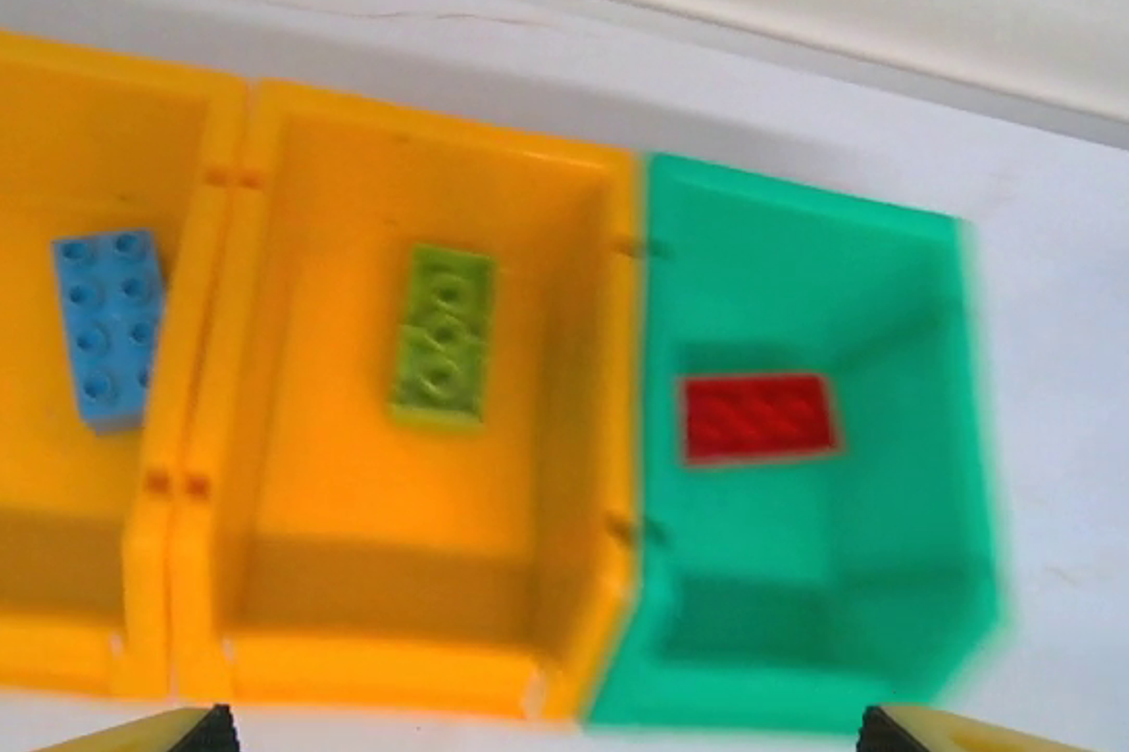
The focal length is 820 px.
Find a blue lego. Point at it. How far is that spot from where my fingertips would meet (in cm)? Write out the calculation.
Where the fingertips would meet: pixel (543, 747), depth ≈ 9.4 cm
Blue lego: pixel (109, 282), depth ≈ 26.6 cm
Forward = object depth - fingertip depth = 26.6 - 9.4 = 17.2 cm
Right of the fingertips ≈ -13.9 cm
Down from the fingertips ≈ -8.7 cm
Straight-line distance = √(forward² + right² + down²) = √(17.2² + (-13.9)² + (-8.7)²) = 23.8 cm
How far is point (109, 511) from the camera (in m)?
0.27
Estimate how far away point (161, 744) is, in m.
0.08
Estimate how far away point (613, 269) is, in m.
0.25
